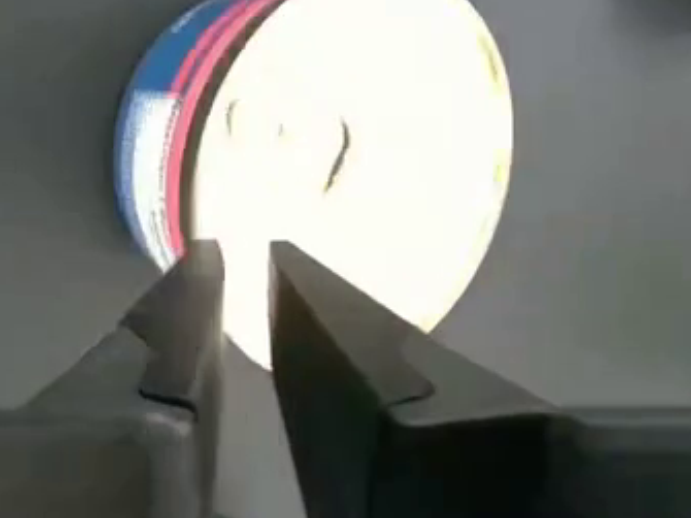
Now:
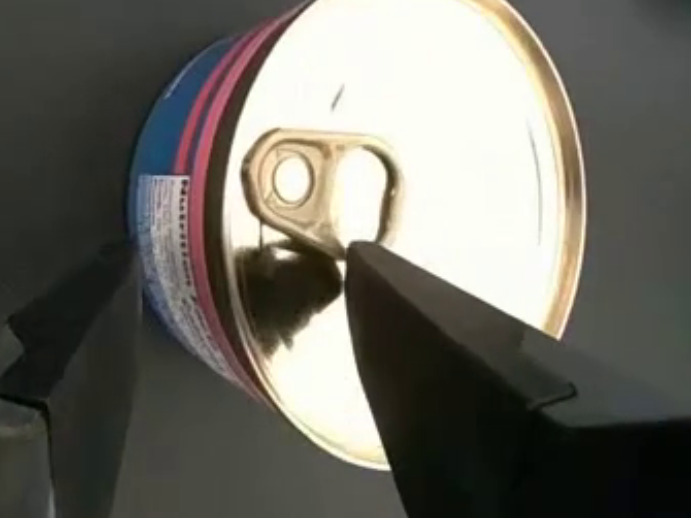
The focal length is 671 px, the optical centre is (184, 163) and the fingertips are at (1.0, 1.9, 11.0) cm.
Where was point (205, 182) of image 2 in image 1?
[190, 123]
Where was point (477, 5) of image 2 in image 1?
[457, 13]
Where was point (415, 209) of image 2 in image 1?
[358, 169]
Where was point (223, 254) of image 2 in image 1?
[194, 182]
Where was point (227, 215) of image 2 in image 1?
[203, 151]
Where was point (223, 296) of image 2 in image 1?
[187, 214]
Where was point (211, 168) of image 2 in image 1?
[196, 112]
